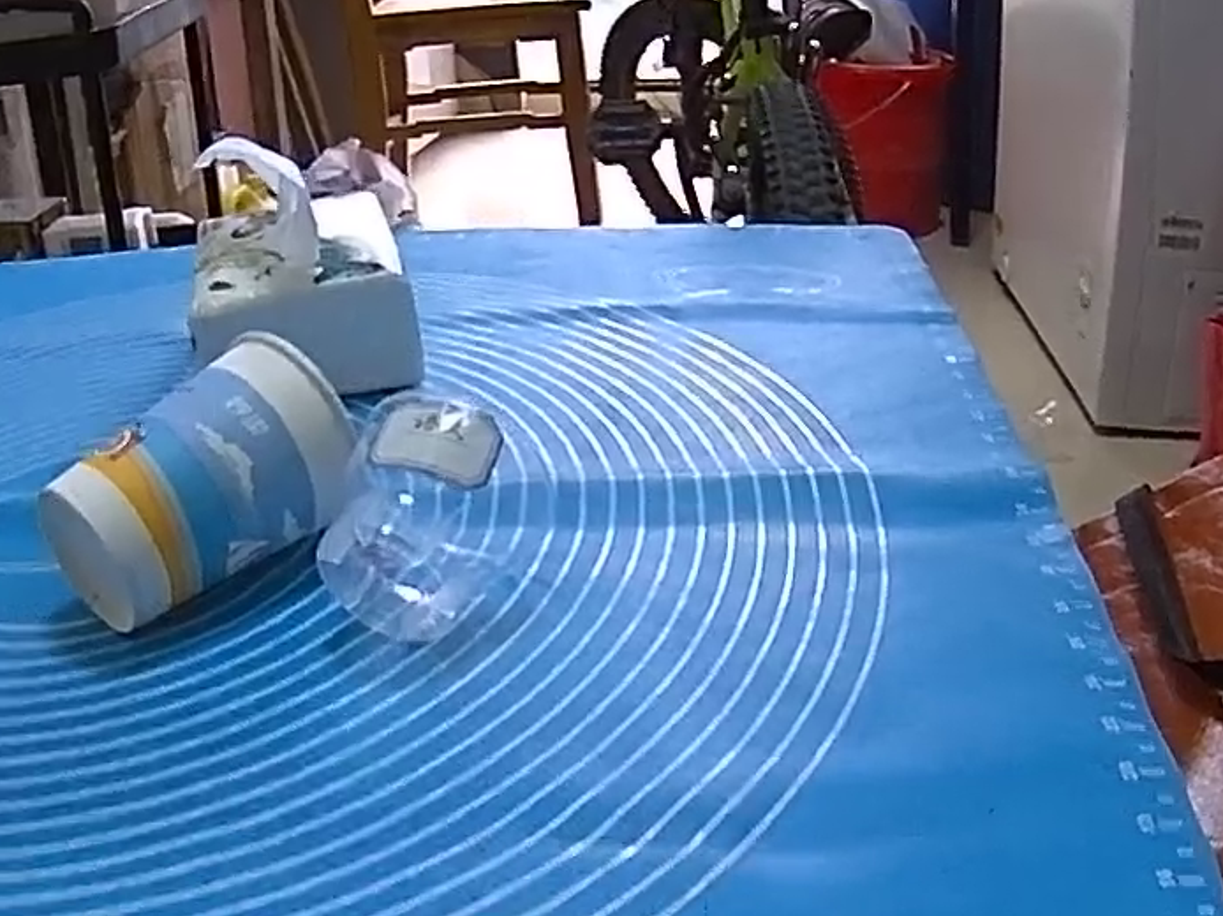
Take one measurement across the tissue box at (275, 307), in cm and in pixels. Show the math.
True span ≈ 8.7 cm
Opposite edges: (191, 322), (410, 285)
Span in the image = √((410 − 191)² + (322 − 285)²) = 222 px
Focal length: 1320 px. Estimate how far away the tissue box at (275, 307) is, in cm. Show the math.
Depth = focal length × true span ÷ span in the image = 1320 × 8.7 ÷ 222 = 51.7 cm
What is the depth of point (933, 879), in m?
0.28
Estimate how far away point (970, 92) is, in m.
1.89
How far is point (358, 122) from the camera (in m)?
2.04
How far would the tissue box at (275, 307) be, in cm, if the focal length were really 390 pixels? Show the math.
Depth = focal length × true span ÷ span in the image = 390 × 8.7 ÷ 222 = 15.3 cm
